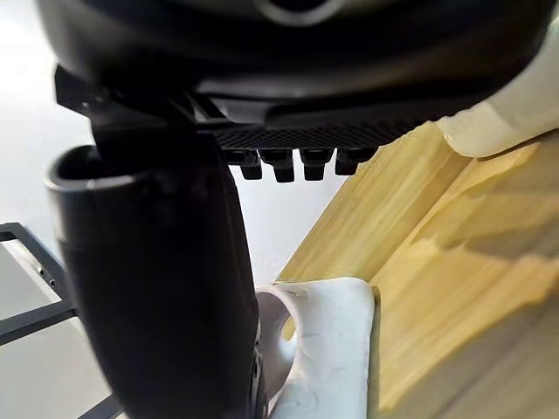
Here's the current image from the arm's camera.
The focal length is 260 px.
Depth of pixel (524, 250) from the viewer? 3.7in
Pixel (548, 73) or pixel (416, 372): which one is farther away from the camera? pixel (416, 372)
Straight-line distance, pixel (524, 250) to pixel (147, 298)? 4.8in
What depth does the camera see pixel (147, 298) at? 2.0in
